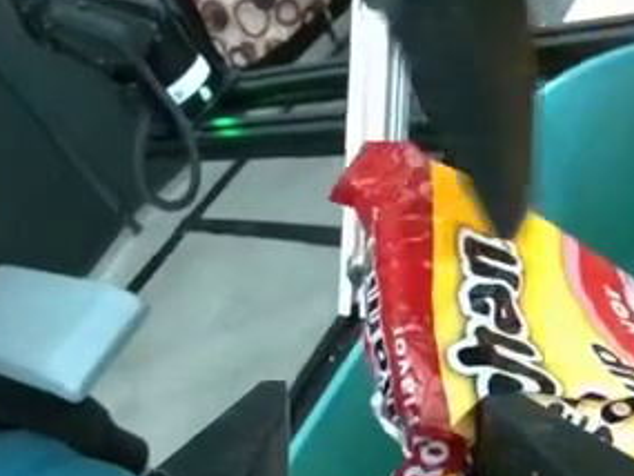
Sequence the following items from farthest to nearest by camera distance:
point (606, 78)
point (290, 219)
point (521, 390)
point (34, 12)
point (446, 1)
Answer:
1. point (290, 219)
2. point (34, 12)
3. point (606, 78)
4. point (521, 390)
5. point (446, 1)

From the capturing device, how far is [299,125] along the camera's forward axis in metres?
0.44

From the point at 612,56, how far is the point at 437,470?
15.5cm

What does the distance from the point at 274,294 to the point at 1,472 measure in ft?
4.40

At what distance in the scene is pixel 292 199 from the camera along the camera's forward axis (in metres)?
2.24

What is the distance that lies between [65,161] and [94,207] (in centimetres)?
17.6

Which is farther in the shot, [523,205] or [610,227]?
[610,227]

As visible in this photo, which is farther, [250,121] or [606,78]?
[250,121]

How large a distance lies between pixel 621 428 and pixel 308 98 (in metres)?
0.37

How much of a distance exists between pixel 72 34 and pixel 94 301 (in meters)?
0.22

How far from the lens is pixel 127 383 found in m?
1.89

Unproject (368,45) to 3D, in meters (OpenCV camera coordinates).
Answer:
(0.021, -0.079, 0.309)

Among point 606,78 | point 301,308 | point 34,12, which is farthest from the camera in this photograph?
point 301,308

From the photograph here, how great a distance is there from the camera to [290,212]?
2.19 meters

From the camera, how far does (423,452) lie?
9.3cm

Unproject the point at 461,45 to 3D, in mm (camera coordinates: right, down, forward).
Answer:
(16, -21, 81)

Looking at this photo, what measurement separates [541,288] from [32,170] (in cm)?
231.9

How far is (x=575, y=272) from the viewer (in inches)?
4.81

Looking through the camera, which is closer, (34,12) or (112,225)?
(34,12)

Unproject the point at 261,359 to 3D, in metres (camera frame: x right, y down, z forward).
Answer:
(-0.130, 0.286, 1.694)

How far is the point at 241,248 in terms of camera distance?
2157 mm

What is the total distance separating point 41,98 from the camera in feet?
7.36

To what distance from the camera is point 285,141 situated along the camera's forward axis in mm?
450
